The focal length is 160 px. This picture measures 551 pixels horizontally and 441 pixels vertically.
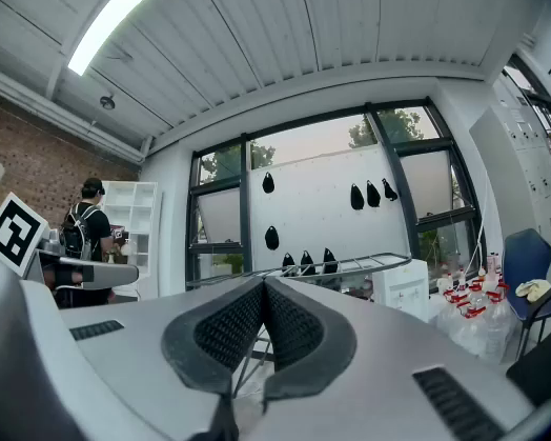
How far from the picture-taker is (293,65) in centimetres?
126.2

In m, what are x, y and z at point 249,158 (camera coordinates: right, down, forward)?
(-0.331, -0.803, 1.944)

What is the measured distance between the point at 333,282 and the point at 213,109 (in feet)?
7.897

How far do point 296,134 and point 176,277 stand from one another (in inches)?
92.71

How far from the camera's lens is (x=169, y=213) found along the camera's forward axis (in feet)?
5.970

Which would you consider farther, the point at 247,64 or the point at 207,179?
the point at 207,179

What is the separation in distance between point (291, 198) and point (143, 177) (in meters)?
2.556

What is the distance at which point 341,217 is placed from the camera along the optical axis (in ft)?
5.100

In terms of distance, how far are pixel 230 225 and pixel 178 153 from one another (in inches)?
52.70

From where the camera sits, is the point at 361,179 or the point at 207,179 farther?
the point at 207,179

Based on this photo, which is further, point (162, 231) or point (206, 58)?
point (162, 231)

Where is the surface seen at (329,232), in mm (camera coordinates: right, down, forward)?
(540, 121, 1573)

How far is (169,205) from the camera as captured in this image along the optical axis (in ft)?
6.041

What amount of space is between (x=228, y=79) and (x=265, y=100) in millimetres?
500

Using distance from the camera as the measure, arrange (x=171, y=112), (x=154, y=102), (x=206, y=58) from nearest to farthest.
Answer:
(x=206, y=58)
(x=154, y=102)
(x=171, y=112)

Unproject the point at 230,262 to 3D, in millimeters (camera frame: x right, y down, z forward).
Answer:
(-563, 545, 1982)

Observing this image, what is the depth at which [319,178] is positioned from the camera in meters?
1.661

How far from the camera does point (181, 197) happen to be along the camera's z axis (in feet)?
6.438

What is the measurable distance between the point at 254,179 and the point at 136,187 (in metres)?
1.546

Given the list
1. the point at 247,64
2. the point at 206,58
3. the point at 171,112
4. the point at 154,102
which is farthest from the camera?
the point at 171,112

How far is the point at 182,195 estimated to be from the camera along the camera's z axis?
197.4cm

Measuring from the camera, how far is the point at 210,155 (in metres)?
2.227

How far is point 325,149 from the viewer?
1693 millimetres
